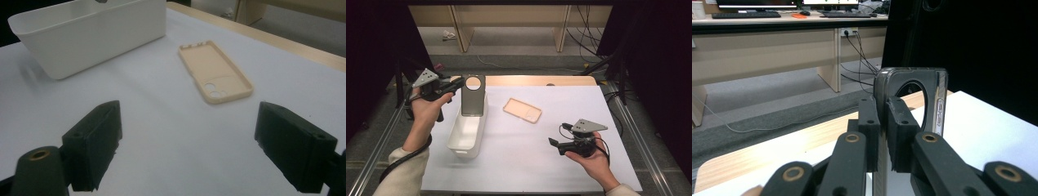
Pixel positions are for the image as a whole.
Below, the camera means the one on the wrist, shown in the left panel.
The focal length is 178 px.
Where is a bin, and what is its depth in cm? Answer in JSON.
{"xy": [92, 30], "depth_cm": 30.5}
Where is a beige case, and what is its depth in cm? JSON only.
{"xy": [215, 71], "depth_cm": 32.6}
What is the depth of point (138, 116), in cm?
26.1
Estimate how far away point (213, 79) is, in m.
0.311
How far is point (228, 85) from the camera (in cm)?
29.9
